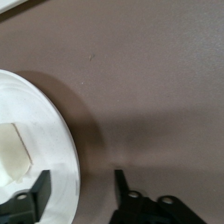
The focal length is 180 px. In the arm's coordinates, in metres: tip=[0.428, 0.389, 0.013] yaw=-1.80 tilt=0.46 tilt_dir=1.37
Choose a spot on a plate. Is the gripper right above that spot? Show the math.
Plate: at (50, 121)
Going straight down, the gripper lands at: (82, 178)
Gap right in the image: about -0.037 m
Gap up in the image: about 0.050 m
Image right, in the arm's axes = (cos(yaw), sin(yaw)) = (cos(-1.80), sin(-1.80)) = (-0.227, -0.974)
Image up, in the arm's axes = (-sin(yaw), cos(yaw)) = (0.974, -0.227)
Move = gap right * image right + gap up * image up = -0.037 * (-0.227, -0.974) + 0.050 * (0.974, -0.227) = (0.057, 0.025) m
Goal = tip + move = (0.428, 0.389) + (0.057, 0.025) = (0.485, 0.414) m
Distance to move = sqrt(0.057^2 + 0.025^2) = 0.062 m
Lined up (within 0.02 m)? 0.062 >= 0.02, so no
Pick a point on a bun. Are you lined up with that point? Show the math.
Bun: at (1, 154)
Going straight down, the gripper lands at: (82, 178)
Gap right in the image: about -0.080 m
Gap up in the image: about 0.018 m
Image right, in the arm's axes = (cos(yaw), sin(yaw)) = (cos(-1.80), sin(-1.80)) = (-0.227, -0.974)
Image up, in the arm's axes = (-sin(yaw), cos(yaw)) = (0.974, -0.227)
Move = gap right * image right + gap up * image up = -0.080 * (-0.227, -0.974) + 0.018 * (0.974, -0.227) = (0.036, 0.074) m
Goal = tip + move = (0.428, 0.389) + (0.036, 0.074) = (0.464, 0.463) m
Distance to move = sqrt(0.036^2 + 0.074^2) = 0.082 m
Lined up (within 0.02 m)? 0.082 >= 0.02, so no
